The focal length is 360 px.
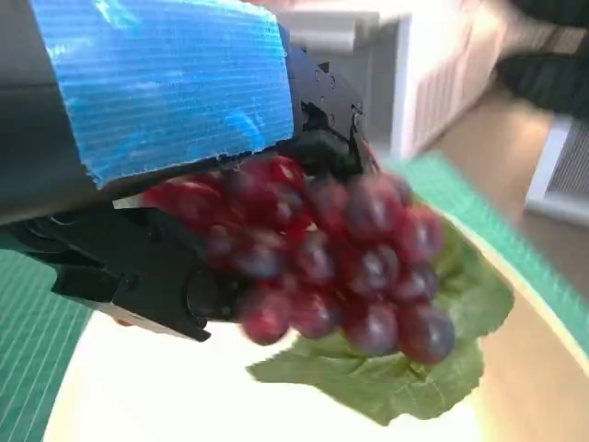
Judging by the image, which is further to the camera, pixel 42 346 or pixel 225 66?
pixel 42 346

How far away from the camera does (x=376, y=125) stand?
1512 mm

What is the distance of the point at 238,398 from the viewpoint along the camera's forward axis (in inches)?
8.45

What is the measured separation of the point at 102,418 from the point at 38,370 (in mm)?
112

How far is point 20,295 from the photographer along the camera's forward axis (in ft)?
1.051

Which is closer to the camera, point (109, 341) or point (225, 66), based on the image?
point (225, 66)

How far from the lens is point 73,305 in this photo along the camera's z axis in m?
0.306

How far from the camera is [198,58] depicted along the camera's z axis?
0.063 metres

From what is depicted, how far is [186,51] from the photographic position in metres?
0.062

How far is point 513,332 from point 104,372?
0.221 meters

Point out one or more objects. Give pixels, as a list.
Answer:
- grapes [345,262]
- plate [185,397]
- green leaf [405,378]

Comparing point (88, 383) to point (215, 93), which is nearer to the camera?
point (215, 93)

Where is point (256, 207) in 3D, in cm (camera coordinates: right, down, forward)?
(-1.2, -0.5, 11.8)

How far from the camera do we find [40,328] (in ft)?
0.941

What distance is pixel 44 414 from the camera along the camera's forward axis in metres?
0.224

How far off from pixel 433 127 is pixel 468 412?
1615 millimetres

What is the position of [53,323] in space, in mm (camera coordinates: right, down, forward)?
(-194, 81, 290)

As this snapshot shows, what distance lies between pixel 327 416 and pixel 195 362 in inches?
3.56
